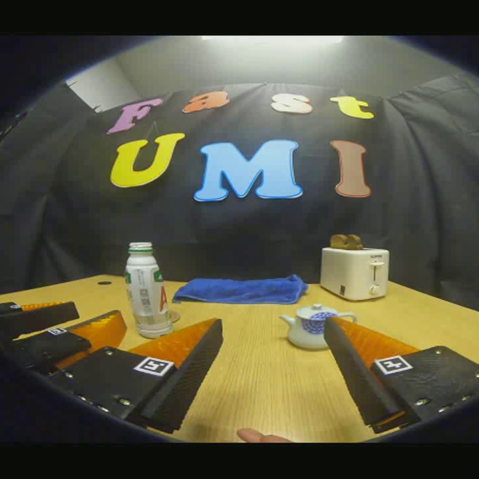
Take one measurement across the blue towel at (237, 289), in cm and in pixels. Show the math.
True span ≈ 37.3 cm
Endpoints: (179, 289), (307, 289)
Apparent span = 307 − 179 = 128 px
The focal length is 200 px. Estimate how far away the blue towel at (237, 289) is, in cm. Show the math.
Depth = focal length × true span / apparent span = 200 × 37.3 / 128 = 58.3 cm
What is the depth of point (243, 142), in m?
0.638
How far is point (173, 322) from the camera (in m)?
0.367
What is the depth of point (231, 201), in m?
0.672
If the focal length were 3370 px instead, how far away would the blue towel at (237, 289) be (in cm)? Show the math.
Depth = focal length × true span / apparent span = 3370 × 37.3 / 128 = 982.0 cm
